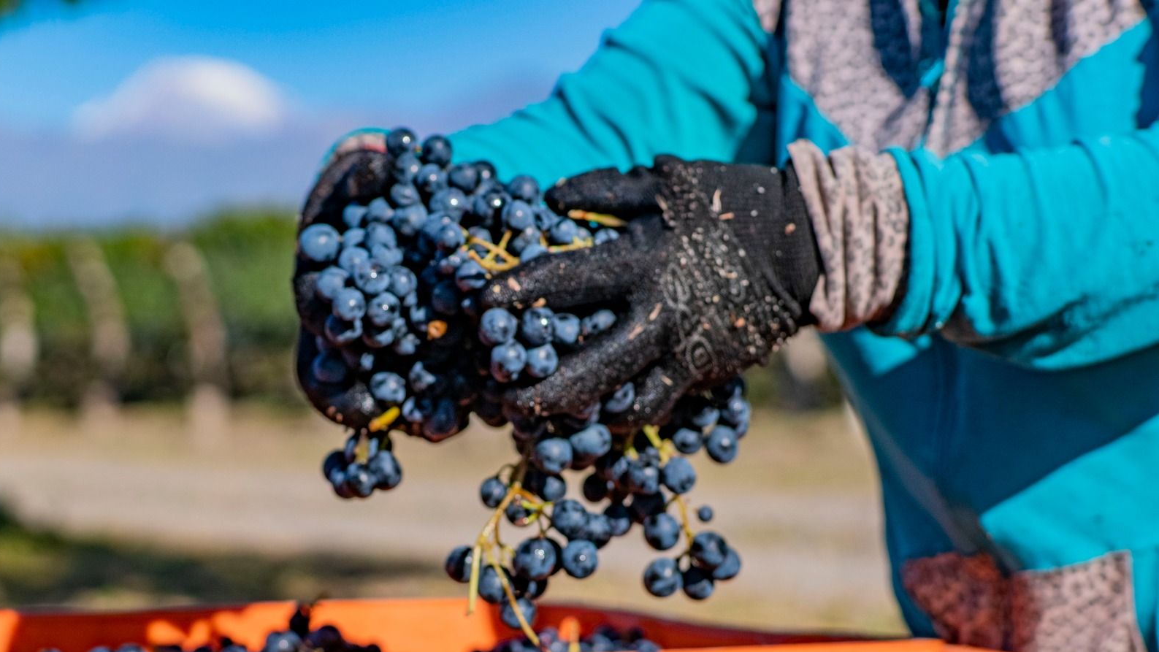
Question: From the camera, how far is the black work glove located at (672, 281)?
Answer: That's 1.04m.

Question: What's the depth of the point at (1066, 388) in this frame?
Answer: Around 1.16m.

Question: How far from the point at (1066, 388) is the black work glove located at (672, 281)?
Answer: They're about 0.25m apart.

Question: Could you figure out which of the point at (916, 405) and the point at (570, 249) is farther away?
Answer: The point at (916, 405) is further away.

Question: Along the viewing direction, how far away is the point at (913, 561)?
Answer: Approximately 1.30m.

Question: So how far is the point at (570, 249) from the point at (916, 405)?
Answer: It comes to 0.29m.

